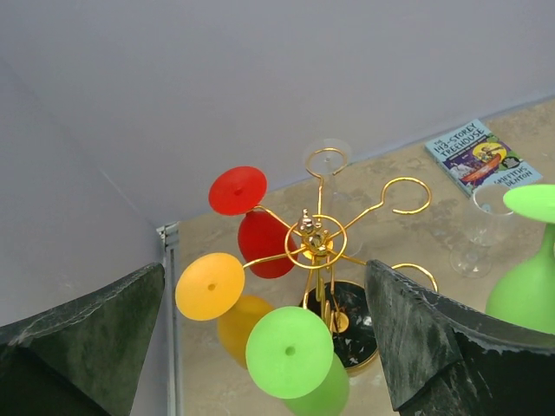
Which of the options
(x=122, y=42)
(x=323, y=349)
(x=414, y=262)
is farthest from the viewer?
(x=414, y=262)

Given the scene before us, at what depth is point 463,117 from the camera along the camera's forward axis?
800mm

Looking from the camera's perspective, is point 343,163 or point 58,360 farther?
point 343,163

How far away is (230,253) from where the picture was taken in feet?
2.43

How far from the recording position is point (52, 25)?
48.3 cm

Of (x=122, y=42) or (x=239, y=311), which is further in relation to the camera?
(x=122, y=42)

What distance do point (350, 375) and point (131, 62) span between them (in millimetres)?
620

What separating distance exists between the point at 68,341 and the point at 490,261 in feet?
2.19

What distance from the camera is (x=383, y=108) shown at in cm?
73.1

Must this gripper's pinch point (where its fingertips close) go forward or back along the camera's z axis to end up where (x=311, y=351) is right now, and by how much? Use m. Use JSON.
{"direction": "forward", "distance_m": 0.131}

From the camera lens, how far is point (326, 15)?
0.56m

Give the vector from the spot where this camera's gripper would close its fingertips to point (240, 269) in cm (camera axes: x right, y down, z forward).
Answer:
(-3.3, 3.4, 19.3)

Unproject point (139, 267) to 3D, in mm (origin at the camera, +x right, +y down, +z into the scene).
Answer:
(-298, 118, 701)

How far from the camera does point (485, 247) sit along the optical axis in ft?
2.00

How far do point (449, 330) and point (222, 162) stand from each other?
2.292ft

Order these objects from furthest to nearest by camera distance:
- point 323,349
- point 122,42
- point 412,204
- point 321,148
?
point 412,204 → point 122,42 → point 321,148 → point 323,349

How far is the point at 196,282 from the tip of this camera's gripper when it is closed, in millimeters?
216

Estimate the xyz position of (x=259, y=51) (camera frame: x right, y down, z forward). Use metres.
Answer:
(-0.039, -0.278, 0.585)

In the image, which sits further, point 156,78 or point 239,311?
point 156,78

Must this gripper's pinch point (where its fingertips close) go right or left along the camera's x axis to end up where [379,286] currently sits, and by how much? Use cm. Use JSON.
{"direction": "right", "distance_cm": 4.5}

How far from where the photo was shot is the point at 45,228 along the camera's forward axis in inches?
18.76

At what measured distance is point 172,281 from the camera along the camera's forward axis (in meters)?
0.74

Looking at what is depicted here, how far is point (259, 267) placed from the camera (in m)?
0.51

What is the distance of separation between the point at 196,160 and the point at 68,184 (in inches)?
9.67

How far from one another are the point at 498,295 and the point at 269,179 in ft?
1.84

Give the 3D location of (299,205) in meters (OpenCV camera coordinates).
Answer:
(0.040, -0.012, 0.770)

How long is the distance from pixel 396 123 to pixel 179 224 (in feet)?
1.86
